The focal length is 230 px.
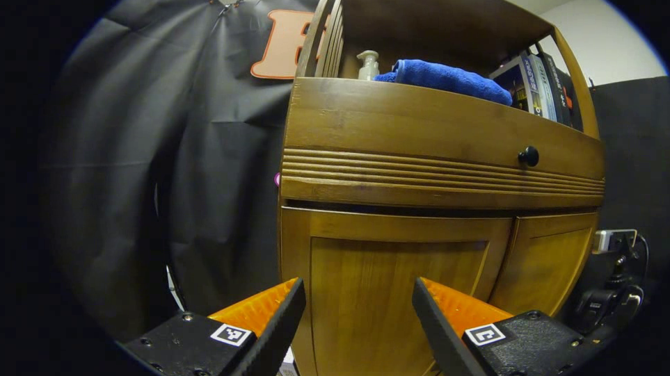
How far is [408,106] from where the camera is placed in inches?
8.00

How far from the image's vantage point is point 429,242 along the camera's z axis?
209 millimetres

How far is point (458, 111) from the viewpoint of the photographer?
0.653 ft

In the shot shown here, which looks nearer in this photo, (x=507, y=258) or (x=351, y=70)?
(x=507, y=258)

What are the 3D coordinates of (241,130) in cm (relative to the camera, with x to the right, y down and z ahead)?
(-24.9, -16.7, 52.9)

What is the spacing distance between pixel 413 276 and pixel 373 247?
0.208 feet

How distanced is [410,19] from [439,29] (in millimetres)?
91

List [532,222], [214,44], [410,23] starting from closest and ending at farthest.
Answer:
1. [532,222]
2. [410,23]
3. [214,44]

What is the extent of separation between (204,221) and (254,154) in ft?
0.77

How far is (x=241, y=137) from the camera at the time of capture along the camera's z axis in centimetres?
53.0

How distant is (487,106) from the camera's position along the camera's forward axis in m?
0.20

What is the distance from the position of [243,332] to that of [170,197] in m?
0.52

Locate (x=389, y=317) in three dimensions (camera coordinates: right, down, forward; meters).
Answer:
(0.061, 0.182, 0.224)

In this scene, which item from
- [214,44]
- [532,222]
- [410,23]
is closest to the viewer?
[532,222]

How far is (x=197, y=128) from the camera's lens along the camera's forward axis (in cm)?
48.5

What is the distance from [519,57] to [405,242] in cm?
55.5

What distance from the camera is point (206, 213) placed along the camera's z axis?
1.613ft

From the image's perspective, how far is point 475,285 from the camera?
0.21 metres

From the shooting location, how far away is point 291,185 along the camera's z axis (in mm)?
207

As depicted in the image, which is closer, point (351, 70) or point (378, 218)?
point (378, 218)

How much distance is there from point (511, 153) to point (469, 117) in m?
0.07

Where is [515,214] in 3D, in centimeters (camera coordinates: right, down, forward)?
(21.4, 3.9, 20.1)
